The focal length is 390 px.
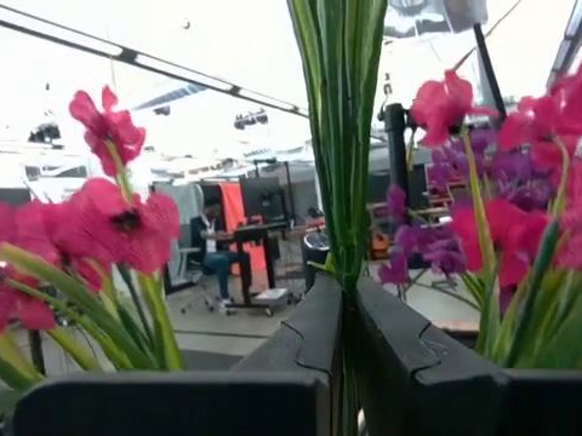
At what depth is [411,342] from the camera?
6.6cm

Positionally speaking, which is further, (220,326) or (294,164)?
(294,164)

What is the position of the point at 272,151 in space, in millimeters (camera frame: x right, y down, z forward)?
(-225, -810, 4850)

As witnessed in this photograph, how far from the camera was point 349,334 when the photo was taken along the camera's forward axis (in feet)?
0.302

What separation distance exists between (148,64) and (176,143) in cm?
186.0

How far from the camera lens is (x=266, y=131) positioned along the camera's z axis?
4.822 metres

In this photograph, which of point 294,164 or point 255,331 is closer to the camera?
point 255,331

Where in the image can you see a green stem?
[340,133]

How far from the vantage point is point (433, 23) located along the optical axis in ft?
11.983

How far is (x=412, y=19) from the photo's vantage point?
3671 mm

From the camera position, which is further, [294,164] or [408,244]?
[294,164]

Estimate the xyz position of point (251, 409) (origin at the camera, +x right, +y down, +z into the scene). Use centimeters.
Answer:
(-0.4, 1.7, 3.6)

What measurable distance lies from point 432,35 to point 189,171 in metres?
3.119

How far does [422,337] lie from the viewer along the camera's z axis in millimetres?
68

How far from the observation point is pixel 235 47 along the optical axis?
360.2cm

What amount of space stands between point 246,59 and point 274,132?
3.992 ft

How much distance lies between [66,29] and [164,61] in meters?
0.761

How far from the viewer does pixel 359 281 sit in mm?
98
